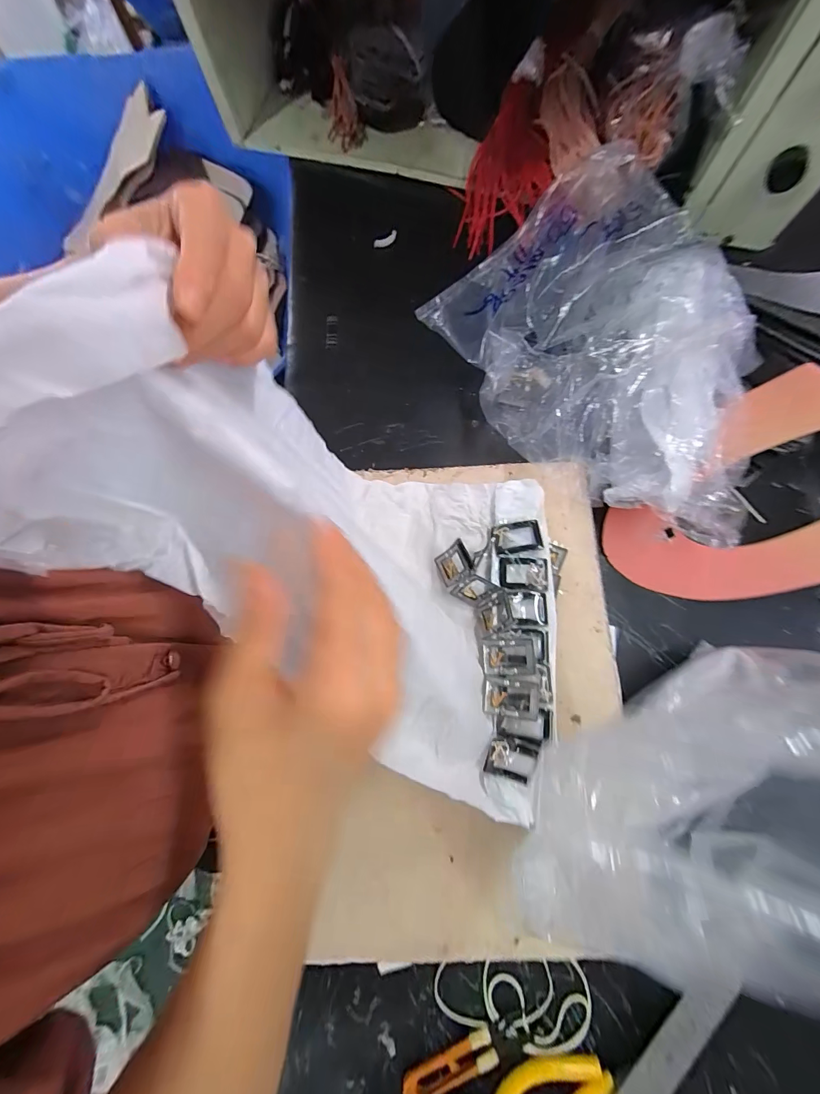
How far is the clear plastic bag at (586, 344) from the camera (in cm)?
36.8
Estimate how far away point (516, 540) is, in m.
0.339
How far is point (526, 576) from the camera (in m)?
0.332
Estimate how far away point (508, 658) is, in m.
0.310
